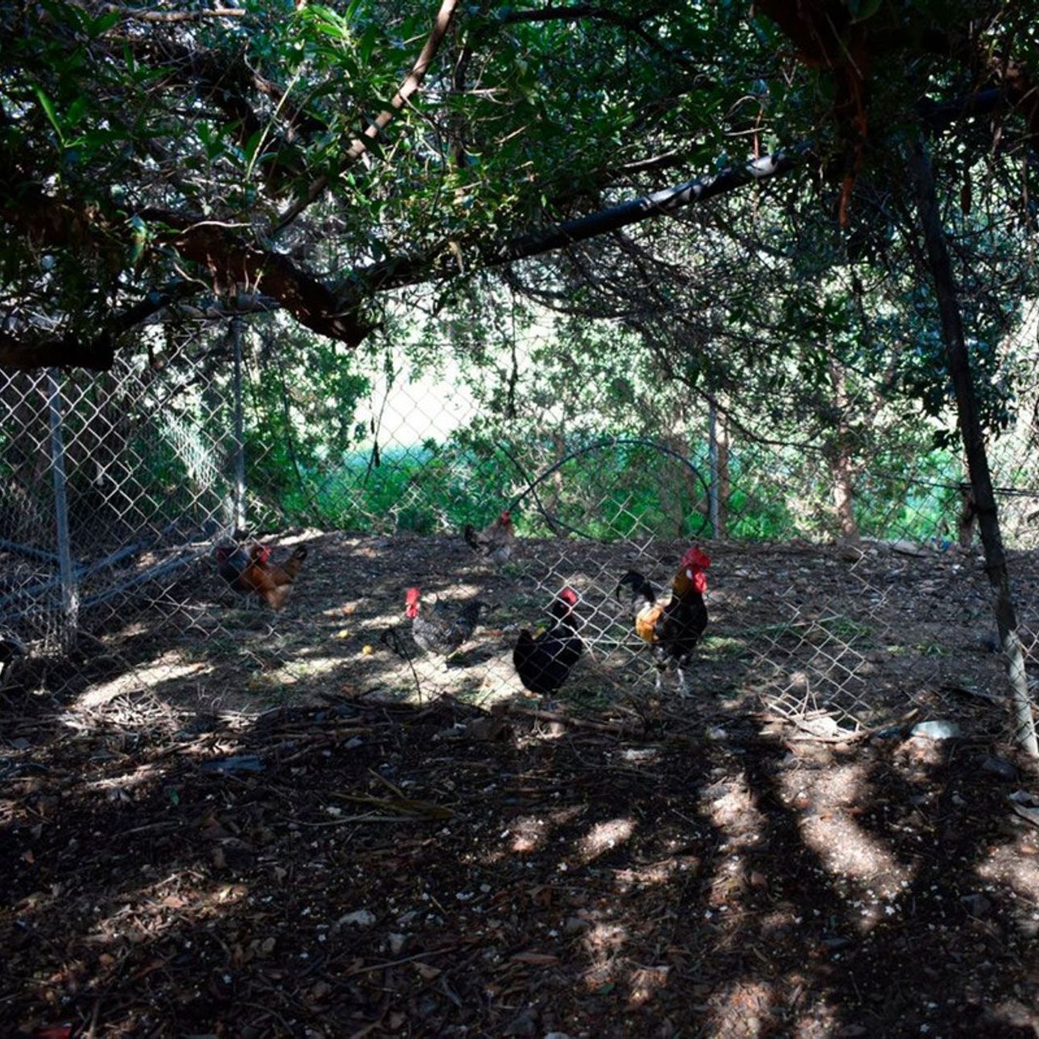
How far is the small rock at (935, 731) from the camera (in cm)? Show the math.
Endpoints: (910, 731), (960, 731)
Real span ≈ 16.4 cm
Span in the image = 960 - 910 = 50 px
Focal length ≈ 970 px
Distance from the camera = focal length · real span / span in the image = 970 · 16.4 / 50 = 318.2 cm
